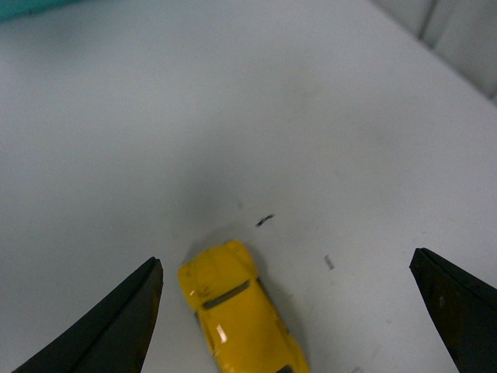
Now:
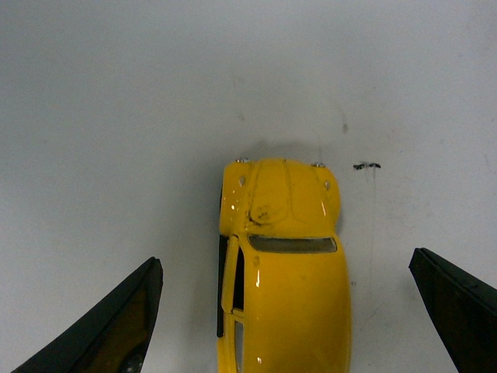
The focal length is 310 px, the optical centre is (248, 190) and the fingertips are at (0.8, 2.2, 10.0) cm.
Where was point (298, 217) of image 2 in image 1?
[225, 279]
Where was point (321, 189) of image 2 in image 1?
[233, 254]
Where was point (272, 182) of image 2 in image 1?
[204, 266]
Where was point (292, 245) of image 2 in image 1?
[227, 296]
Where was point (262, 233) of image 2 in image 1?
[209, 299]
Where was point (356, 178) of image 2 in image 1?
[261, 231]
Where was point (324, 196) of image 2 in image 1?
[237, 258]
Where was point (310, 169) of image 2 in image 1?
[223, 246]
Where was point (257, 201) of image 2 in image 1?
[200, 282]
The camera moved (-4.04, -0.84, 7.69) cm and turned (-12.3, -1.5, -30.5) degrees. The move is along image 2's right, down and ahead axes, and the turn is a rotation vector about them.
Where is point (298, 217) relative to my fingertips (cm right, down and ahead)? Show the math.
Match in image 1: (225, 279)
Lens distortion: small
Corrected for the turn = (225, 279) rotated by (12.3, 1.5, 30.5) degrees = (210, 192)
Disparity in x = 210 - 298 = -88 px
Pixels from centre = 210 - 248 = -38 px
Depth = (focal length * move right - pixels from centre * move ahead) / disparity = (310 * (-4.04) - (-38) * 7.69) / (-88) = (-1252.4 - (-292.22)) / (-88) = -960.18 / (-88) = 10.9 cm
Right of the camera = (x - centre x) * depth / focal length = (298 - 248) * 10.9 / 310 = 1.8 cm
Down from the camera = (y - centre y) * depth / focal length = (217 - 190) * 10.9 / 310 = 0.9 cm
From the fingertips = (right, down, depth) - fingertips = (1.8, 0.9, 10.9) - (0.8, 2.2, 10.0) = (1.0, -1.3, 0.9) cm
Is that point where the fingertips would close? maybe
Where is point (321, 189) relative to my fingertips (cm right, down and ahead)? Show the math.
Match in image 1: (233, 254)
Lens distortion: small
Corrected for the turn = (233, 254) rotated by (12.3, 1.5, 30.5) degrees = (228, 176)
Disparity in x = 228 - 321 = -93 px
Pixels from centre = 228 - 248 = -20 px
Depth = (focal length * move right - pixels from centre * move ahead) / disparity = (310 * (-4.04) - (-20) * 7.69) / (-93) = (-1252.4 - (-153.8)) / (-93) = -1098.6 / (-93) = 11.8 cm
Right of the camera = (x - centre x) * depth / focal length = (321 - 248) * 11.8 / 310 = 2.8 cm
Down from the camera = (y - centre y) * depth / focal length = (189 - 190) * 11.8 / 310 = 0.0 cm
From the fingertips = (right, down, depth) - fingertips = (2.8, 0.0, 11.8) - (0.8, 2.2, 10.0) = (2.0, -2.2, 1.8) cm
Is that point where the fingertips would close? no
